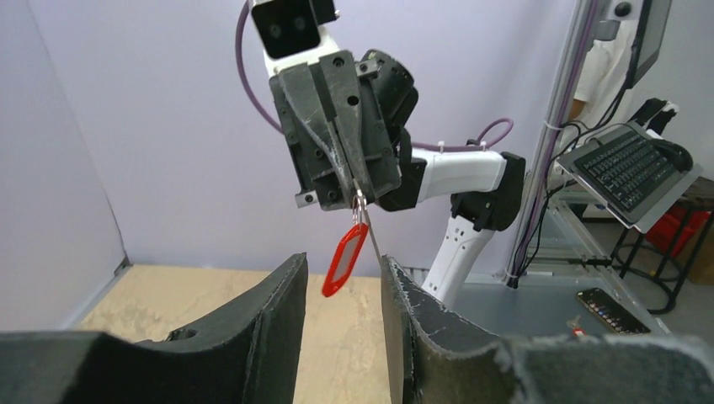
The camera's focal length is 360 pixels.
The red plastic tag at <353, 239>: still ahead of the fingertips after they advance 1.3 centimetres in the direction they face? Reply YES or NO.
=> YES
